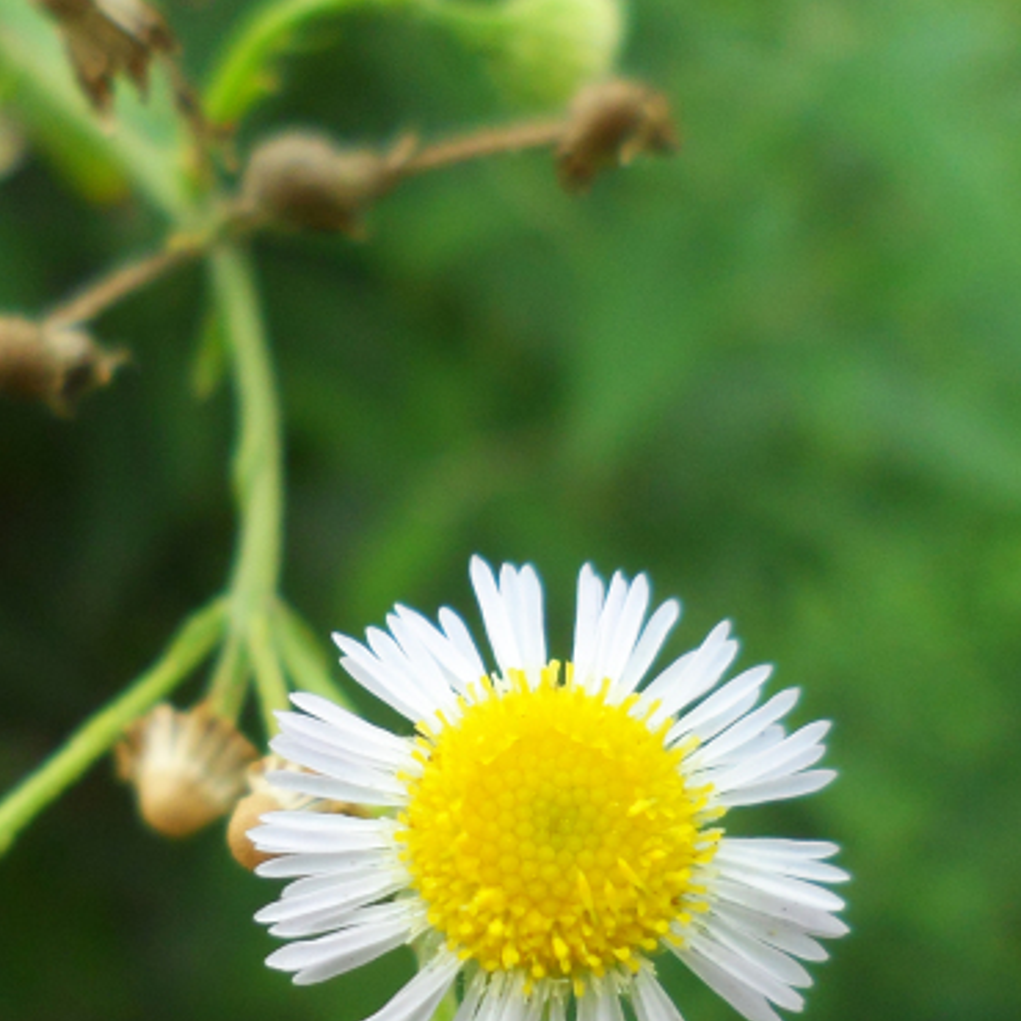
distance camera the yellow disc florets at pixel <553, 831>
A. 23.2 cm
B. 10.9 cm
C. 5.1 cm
C
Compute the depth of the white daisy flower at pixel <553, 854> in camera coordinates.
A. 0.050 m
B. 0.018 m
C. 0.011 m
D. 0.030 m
A
